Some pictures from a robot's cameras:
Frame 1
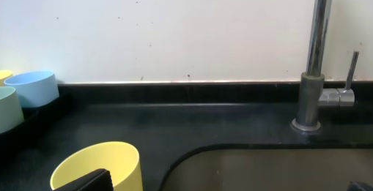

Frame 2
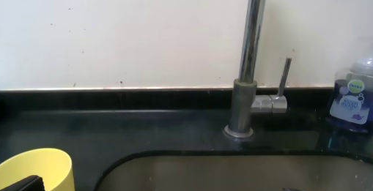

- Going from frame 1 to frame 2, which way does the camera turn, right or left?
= right
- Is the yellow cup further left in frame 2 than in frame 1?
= yes
